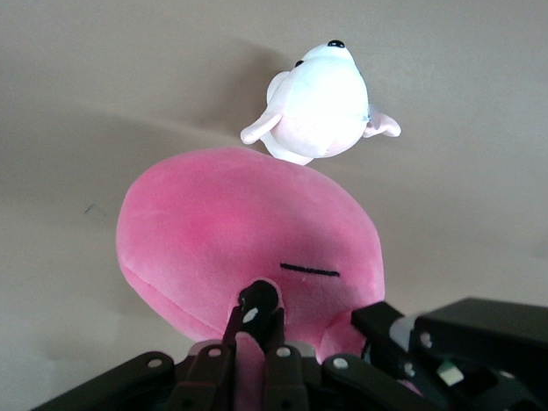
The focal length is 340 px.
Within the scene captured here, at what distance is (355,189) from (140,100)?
0.328 m

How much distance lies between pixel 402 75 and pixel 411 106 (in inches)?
1.89

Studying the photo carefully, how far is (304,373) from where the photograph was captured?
110 millimetres

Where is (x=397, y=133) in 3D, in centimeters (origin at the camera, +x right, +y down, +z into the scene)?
(12.7, -7.5, 34.9)

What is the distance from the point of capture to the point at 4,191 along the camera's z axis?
1.439 feet

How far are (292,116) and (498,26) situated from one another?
14.85 inches

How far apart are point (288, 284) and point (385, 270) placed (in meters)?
0.483

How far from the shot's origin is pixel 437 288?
64.6 centimetres

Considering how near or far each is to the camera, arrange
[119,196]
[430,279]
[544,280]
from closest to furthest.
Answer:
[119,196] < [430,279] < [544,280]

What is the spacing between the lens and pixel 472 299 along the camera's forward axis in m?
0.169

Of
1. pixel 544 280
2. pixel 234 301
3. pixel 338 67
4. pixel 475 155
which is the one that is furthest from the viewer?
pixel 544 280

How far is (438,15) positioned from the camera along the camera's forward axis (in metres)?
0.454

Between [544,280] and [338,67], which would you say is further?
[544,280]

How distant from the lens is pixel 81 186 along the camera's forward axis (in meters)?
0.454

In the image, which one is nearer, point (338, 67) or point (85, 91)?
point (338, 67)

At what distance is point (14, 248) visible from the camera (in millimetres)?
468

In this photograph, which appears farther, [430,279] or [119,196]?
[430,279]

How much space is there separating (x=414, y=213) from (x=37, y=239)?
1.884ft

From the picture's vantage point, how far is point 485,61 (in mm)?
490

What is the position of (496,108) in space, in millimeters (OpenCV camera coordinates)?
(346, -151, 522)

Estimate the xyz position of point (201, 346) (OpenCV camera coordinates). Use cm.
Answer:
(-2.7, 5.2, 12.4)

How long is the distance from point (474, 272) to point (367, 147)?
35.7cm

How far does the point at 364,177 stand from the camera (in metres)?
0.525
